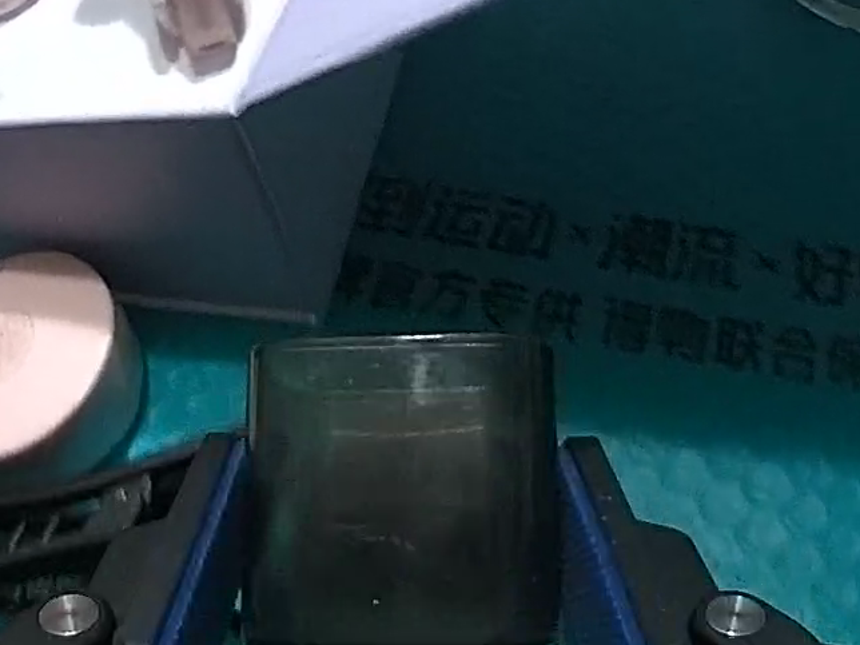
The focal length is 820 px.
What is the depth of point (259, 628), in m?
0.101
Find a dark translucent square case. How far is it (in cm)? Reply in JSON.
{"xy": [401, 490], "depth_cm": 10.2}
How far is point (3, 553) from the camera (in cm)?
12.0
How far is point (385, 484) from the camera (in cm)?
10.3
